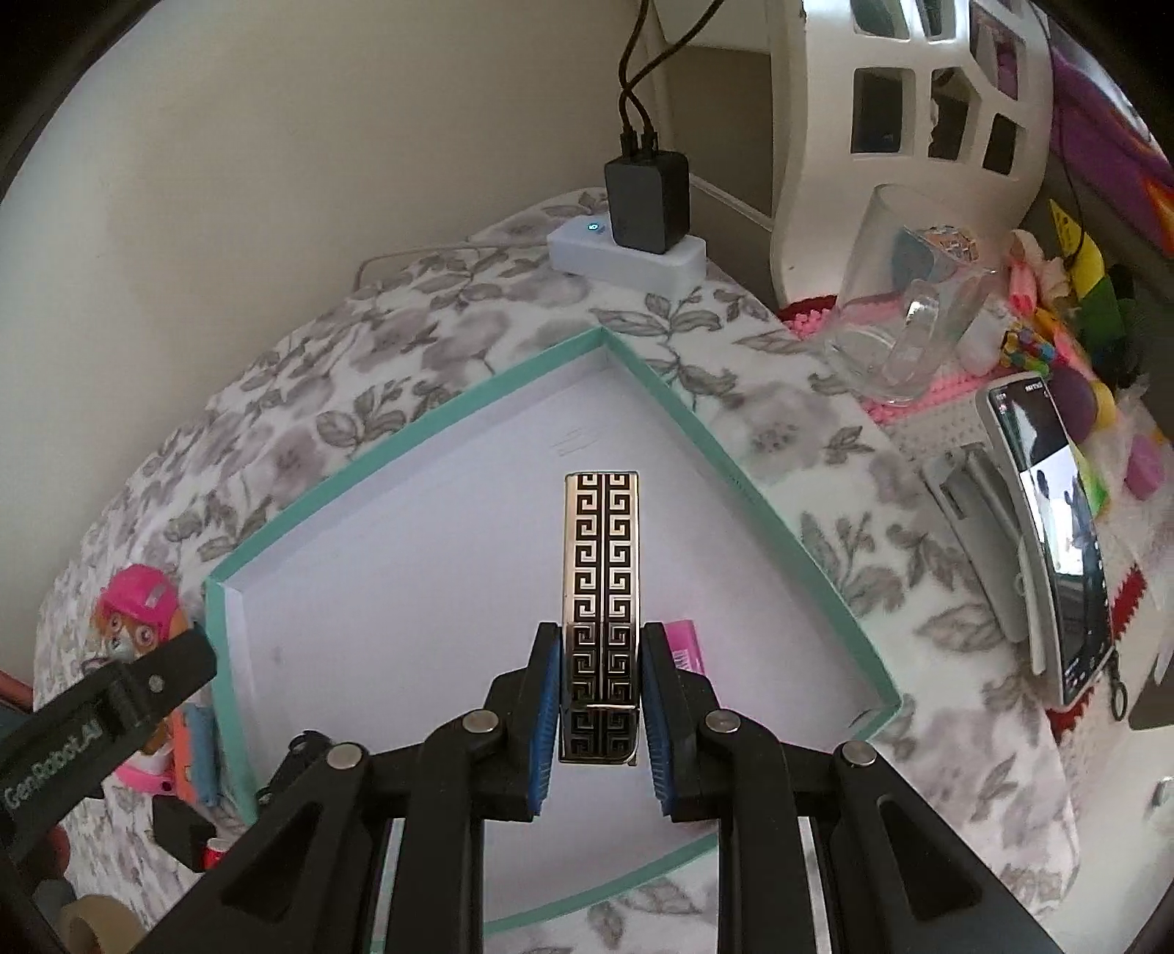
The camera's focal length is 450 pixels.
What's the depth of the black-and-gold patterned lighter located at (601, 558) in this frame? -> 118 millimeters.
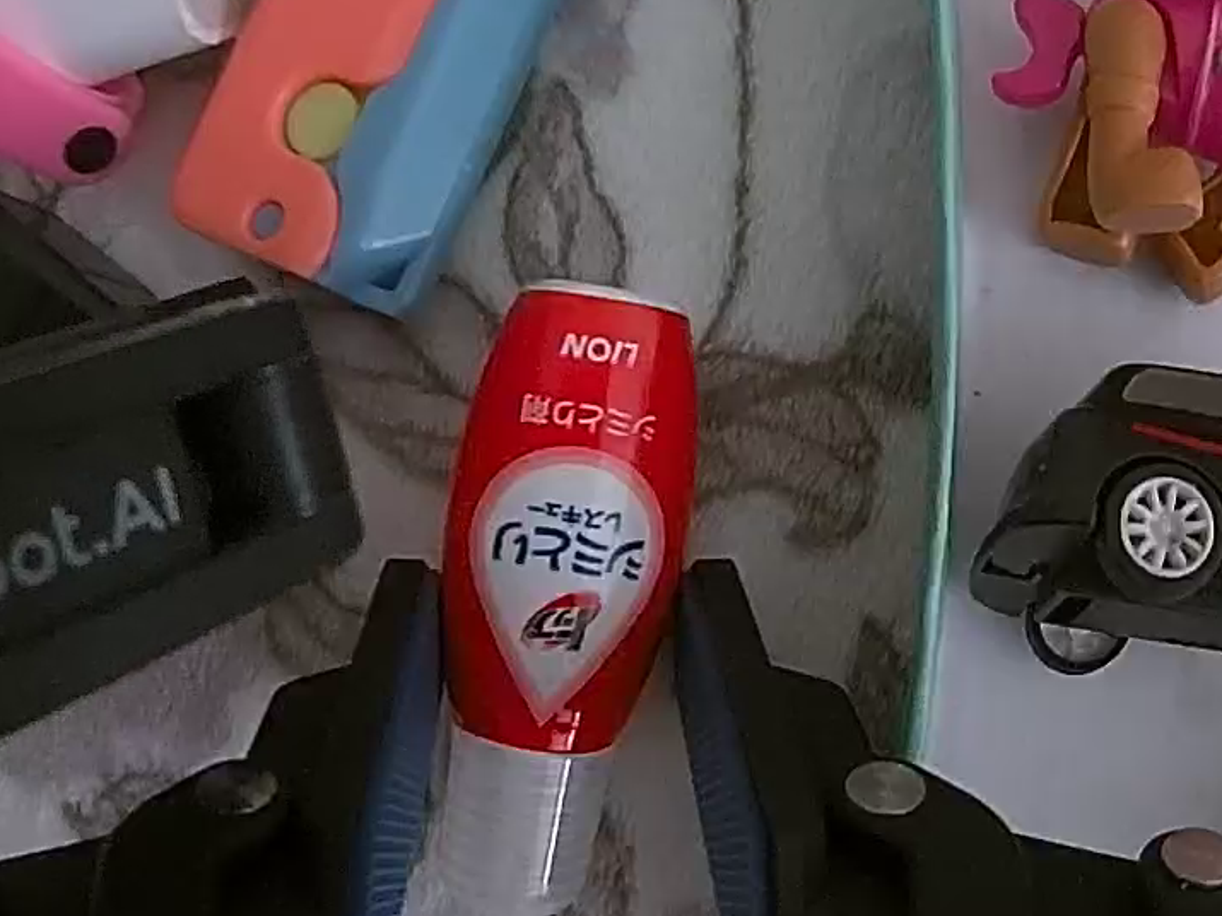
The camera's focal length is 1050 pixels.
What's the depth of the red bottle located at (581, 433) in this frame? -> 112 millimeters.
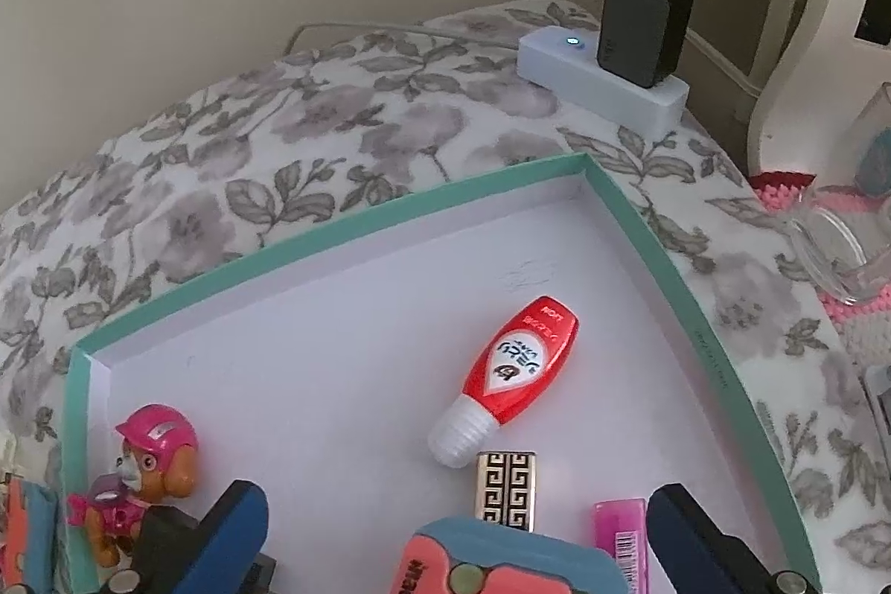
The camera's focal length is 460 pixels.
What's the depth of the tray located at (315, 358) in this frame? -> 198 millimeters.
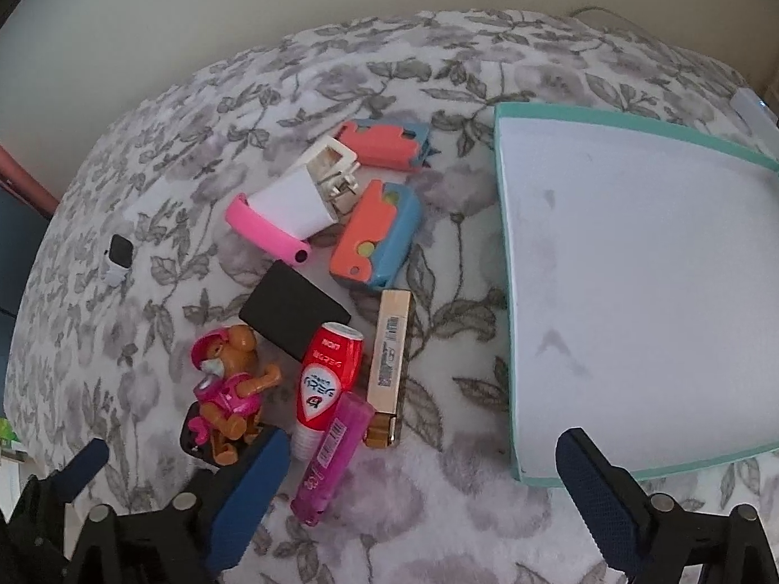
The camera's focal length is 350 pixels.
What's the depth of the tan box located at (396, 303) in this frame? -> 176 millimeters.
